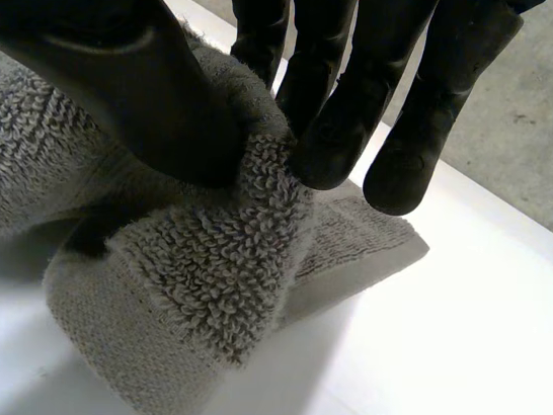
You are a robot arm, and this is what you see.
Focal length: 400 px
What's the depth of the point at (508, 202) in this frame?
Its depth is about 61 cm.
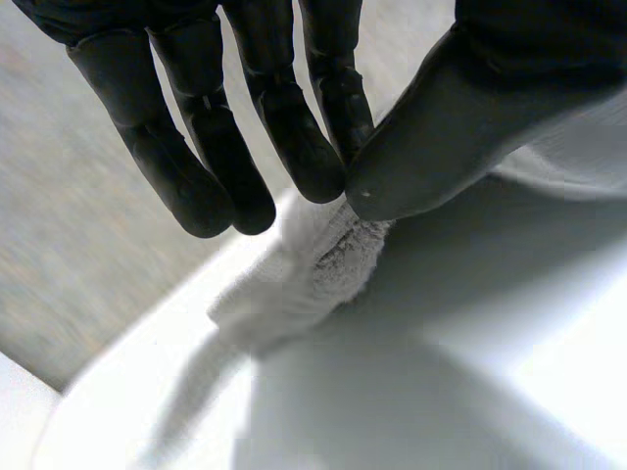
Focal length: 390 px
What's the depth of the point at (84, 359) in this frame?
Its depth is about 64 cm.
